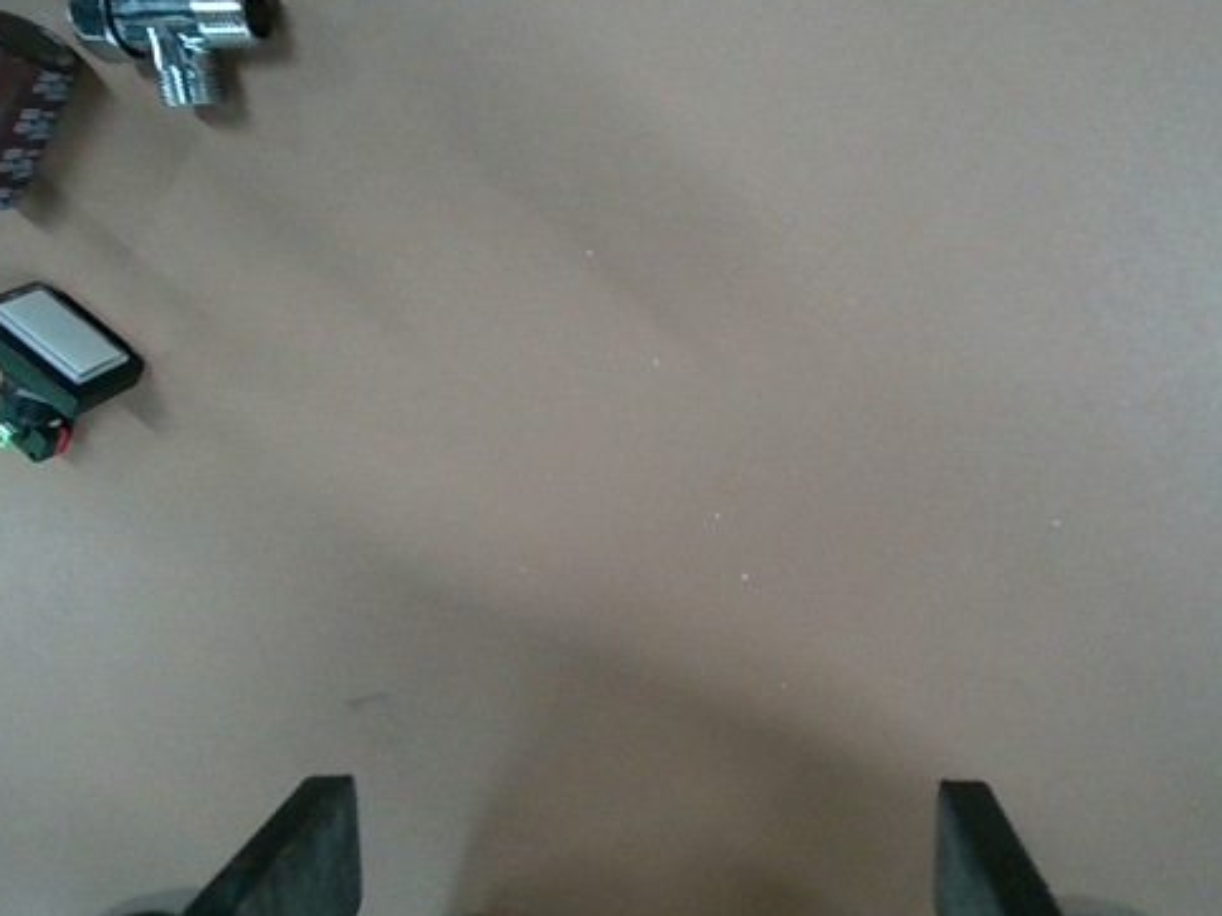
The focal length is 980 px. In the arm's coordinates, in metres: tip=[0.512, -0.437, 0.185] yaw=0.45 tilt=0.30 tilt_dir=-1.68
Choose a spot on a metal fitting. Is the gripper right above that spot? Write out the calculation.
Metal fitting: pixel (175, 24)
Where the gripper would land: (765, 460)
Error right in the picture ≈ -0.182 m
Error up in the picture ≈ 0.145 m
Picture right, in the arm's axes = (cos(yaw), sin(yaw)) = (cos(0.45), sin(0.45)) = (0.900, 0.435)
Picture up, in the arm's axes = (-sin(yaw), cos(yaw)) = (-0.435, 0.900)
Move = error right × picture right + error up × picture up = -0.182 × (0.900, 0.435) + 0.145 × (-0.435, 0.900) = (-0.227, 0.051) m
New position = tip + move = (0.512, -0.437) + (-0.227, 0.051) = (0.285, -0.386) m
Length of the move = √((-0.227)² + 0.051²) = 0.233 m
Lined up (within 0.02 m)? 0.233 ≥ 0.02, so no
